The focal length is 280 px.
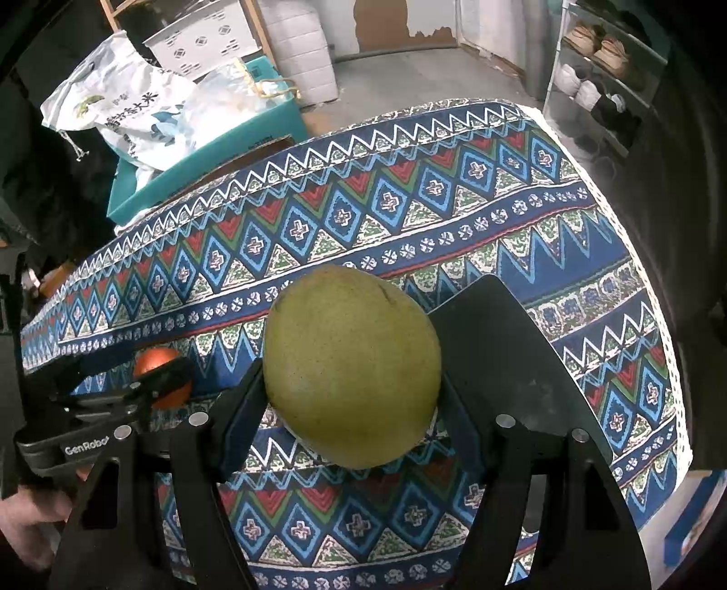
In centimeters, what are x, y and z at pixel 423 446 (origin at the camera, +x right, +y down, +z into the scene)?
(4.2, 8.9, 14.3)

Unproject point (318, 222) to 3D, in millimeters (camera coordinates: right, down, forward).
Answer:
(-25, -54, 206)

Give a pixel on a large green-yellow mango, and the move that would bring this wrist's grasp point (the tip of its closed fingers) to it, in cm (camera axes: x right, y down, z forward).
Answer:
(352, 365), offset (-0.1, -1.6, -5.0)

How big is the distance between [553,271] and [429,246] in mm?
90

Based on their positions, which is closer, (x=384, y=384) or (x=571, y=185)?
(x=384, y=384)

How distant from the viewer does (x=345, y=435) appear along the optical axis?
0.082 metres

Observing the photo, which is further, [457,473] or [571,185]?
[571,185]

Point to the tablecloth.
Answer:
(454,204)

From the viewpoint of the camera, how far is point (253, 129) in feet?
1.068

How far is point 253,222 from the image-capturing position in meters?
0.209

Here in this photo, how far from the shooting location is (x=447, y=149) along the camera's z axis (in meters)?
0.197

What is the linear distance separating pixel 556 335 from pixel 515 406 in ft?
0.175

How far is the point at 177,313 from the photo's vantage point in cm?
20.5

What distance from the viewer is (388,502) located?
0.426 ft

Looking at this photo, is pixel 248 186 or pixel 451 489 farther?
pixel 248 186

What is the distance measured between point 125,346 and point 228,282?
5.25 inches

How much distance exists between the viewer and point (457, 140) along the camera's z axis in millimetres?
195

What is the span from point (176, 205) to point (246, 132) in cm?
17.6

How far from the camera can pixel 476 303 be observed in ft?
0.525
